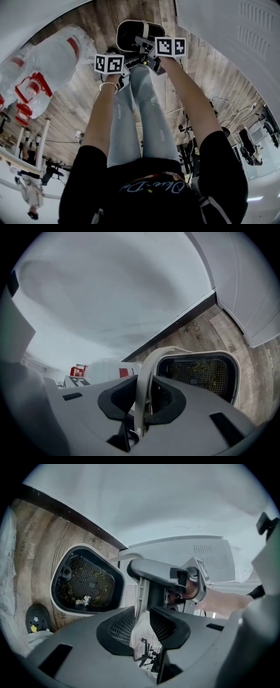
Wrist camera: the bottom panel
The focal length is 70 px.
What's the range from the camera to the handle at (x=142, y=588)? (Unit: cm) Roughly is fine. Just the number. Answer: 10
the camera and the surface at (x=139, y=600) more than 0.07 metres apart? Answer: Yes.
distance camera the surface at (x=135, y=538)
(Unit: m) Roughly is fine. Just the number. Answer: 0.39
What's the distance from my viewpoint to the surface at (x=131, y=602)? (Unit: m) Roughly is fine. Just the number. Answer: 0.61
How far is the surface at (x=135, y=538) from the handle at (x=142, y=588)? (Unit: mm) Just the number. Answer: 392
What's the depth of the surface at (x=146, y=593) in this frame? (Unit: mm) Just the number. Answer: 102
